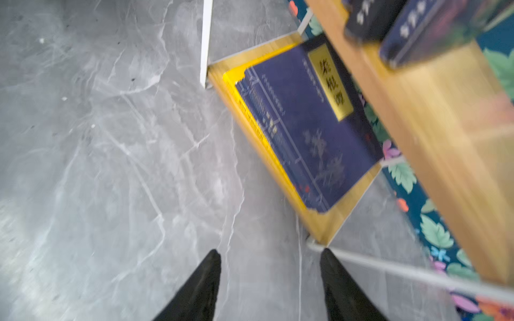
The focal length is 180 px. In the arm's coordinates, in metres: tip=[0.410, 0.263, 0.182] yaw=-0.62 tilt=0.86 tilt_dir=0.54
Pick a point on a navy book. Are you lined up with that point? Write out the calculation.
Navy book: at (305, 133)
Where the gripper would land if it went straight down: (213, 232)
Error right in the picture ≈ 0.092 m
Error up in the picture ≈ 0.115 m
Picture right, in the arm's axes = (cos(yaw), sin(yaw)) = (cos(-0.62), sin(-0.62)) = (0.814, -0.581)
Picture up, in the arm's axes = (-sin(yaw), cos(yaw)) = (0.581, 0.814)
Move = error right · picture right + error up · picture up = 0.092 · (0.814, -0.581) + 0.115 · (0.581, 0.814) = (0.142, 0.040) m
Goal = tip + move = (0.410, 0.263) + (0.142, 0.040) = (0.552, 0.303) m
Distance to move = √(0.142² + 0.040²) = 0.148 m
Lined up (within 0.02 m)? 0.148 ≥ 0.02, so no
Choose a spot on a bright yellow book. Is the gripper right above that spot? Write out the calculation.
Bright yellow book: at (232, 78)
Where the gripper would land if it went straight down: (213, 232)
Error right in the picture ≈ -0.001 m
Error up in the picture ≈ 0.185 m
Picture right, in the arm's axes = (cos(yaw), sin(yaw)) = (cos(-0.62), sin(-0.62)) = (0.814, -0.581)
Picture up, in the arm's axes = (-sin(yaw), cos(yaw)) = (0.581, 0.814)
Move = error right · picture right + error up · picture up = -0.001 · (0.814, -0.581) + 0.185 · (0.581, 0.814) = (0.107, 0.151) m
Goal = tip + move = (0.410, 0.263) + (0.107, 0.151) = (0.517, 0.414) m
Distance to move = √(0.107² + 0.151²) = 0.185 m
Lined up (within 0.02 m)? 0.185 ≥ 0.02, so no
